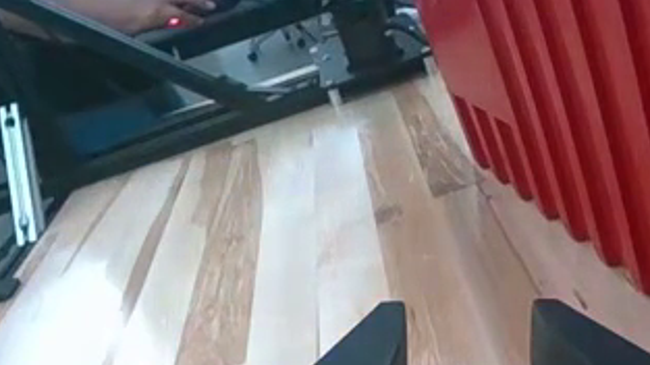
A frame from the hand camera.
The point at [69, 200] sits 29.8 inches from the camera.
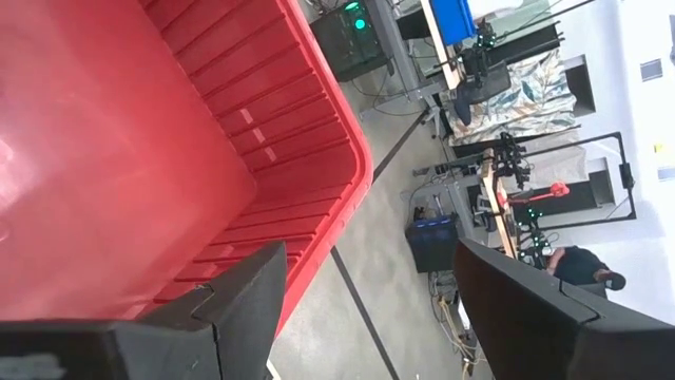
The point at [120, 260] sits 14.6 inches from the camera.
